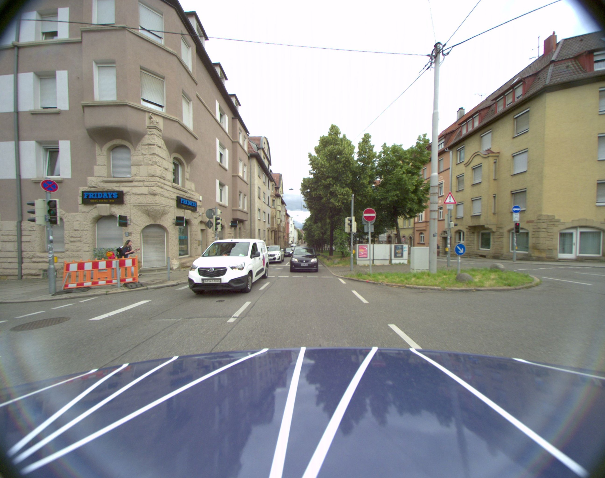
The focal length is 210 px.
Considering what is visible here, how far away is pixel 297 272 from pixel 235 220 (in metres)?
12.0

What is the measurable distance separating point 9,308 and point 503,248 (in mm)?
30177

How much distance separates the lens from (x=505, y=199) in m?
19.1

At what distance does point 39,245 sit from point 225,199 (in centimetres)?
1095

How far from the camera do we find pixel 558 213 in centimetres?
1583

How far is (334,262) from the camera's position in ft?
60.3

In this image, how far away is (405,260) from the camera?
15087 mm

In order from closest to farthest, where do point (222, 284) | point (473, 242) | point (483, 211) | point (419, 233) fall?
point (222, 284)
point (483, 211)
point (473, 242)
point (419, 233)

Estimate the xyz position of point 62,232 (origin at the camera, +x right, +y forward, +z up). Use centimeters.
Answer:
(-1178, 1038, 44)

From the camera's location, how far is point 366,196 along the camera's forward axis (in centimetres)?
1659

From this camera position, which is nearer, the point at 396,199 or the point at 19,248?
the point at 19,248

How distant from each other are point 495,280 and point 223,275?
10.3 meters

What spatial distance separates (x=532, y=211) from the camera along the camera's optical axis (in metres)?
16.9

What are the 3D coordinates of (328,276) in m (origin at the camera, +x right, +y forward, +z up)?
(1.36, 11.82, -1.95)

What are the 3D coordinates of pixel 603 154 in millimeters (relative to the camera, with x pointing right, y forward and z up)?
(21052, 14895, 6083)

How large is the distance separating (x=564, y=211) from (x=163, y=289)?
1029 inches

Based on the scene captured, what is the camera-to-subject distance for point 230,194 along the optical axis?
774 inches

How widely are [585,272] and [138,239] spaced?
72.4 feet

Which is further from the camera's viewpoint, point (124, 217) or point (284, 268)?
point (284, 268)

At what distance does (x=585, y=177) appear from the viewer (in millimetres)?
15178

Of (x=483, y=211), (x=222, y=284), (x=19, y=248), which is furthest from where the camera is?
(x=483, y=211)

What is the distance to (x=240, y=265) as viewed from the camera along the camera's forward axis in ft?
21.2

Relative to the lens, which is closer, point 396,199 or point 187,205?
point 187,205
